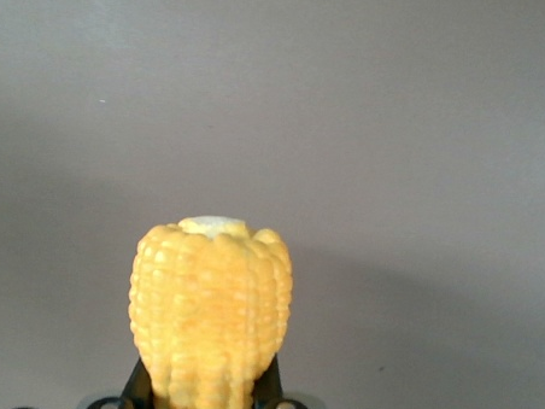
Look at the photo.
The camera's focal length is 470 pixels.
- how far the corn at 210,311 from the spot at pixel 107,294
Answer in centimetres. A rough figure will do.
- ~24 cm
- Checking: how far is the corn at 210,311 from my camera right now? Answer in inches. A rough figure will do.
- ~5 in
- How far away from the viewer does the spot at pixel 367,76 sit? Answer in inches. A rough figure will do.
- ~12 in
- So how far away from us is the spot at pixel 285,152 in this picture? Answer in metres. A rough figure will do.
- ~0.32 m
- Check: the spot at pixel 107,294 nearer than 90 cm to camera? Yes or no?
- yes
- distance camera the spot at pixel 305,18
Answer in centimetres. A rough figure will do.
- ~31 cm
